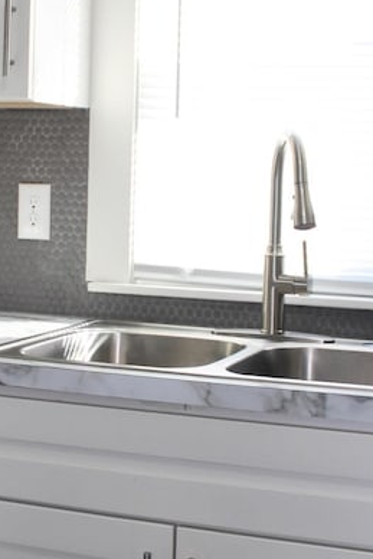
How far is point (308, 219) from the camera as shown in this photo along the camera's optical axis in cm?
229

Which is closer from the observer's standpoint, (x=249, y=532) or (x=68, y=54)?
(x=249, y=532)

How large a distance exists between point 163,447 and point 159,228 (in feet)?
2.54

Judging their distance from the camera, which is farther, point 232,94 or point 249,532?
point 232,94

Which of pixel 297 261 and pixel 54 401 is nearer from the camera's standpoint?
pixel 54 401

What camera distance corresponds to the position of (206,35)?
2.55 metres

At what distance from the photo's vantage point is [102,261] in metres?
2.65

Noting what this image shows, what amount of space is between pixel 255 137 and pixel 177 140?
0.18 metres

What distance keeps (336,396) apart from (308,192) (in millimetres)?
623

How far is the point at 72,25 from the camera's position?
2504 millimetres

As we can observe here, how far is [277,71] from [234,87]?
4.0 inches

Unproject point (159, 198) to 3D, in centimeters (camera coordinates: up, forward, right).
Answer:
(18, 262, -6)

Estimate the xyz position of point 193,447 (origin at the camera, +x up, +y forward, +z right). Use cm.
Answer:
(-28, 194, 1)

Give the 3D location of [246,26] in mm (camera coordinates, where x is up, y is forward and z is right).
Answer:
(538, 2514, 128)

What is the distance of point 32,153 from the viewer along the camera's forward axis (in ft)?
8.89

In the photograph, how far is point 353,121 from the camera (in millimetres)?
2457

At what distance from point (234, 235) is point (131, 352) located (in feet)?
1.10

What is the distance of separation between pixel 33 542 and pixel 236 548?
0.37 meters

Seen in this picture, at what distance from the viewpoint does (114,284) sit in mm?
2638

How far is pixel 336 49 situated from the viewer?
2455 mm

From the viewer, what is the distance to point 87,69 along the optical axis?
2603 millimetres
